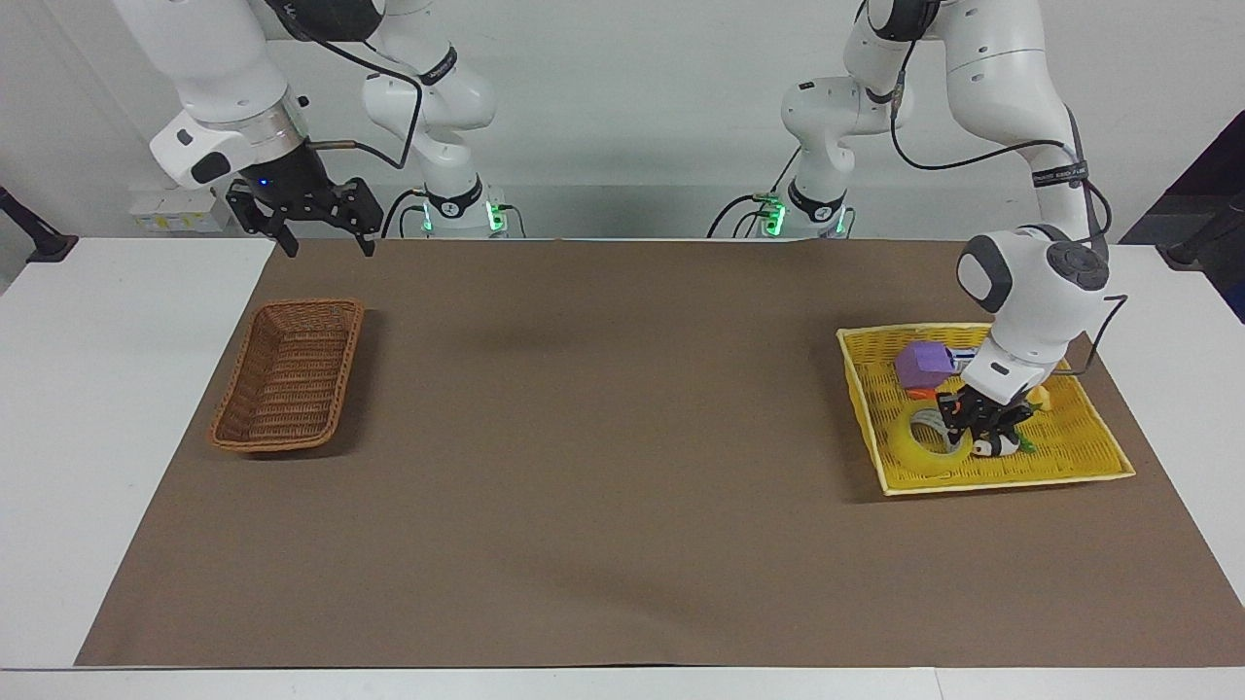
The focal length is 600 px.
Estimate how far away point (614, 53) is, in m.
1.563
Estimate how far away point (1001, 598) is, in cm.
83.8
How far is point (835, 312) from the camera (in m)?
1.135
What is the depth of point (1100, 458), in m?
0.930
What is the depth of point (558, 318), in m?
1.128
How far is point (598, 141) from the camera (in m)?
1.773
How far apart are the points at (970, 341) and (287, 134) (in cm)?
106.4
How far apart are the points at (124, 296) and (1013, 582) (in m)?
1.597
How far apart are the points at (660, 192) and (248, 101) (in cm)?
153.4
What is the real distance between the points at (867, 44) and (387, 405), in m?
0.998
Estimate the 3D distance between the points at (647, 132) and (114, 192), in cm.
167.7
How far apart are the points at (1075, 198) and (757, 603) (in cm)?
67.8
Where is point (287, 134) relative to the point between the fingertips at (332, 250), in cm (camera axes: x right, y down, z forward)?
3.9, -7.9, -16.5
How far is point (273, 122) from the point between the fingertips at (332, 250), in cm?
20.5
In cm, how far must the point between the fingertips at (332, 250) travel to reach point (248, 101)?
23.0
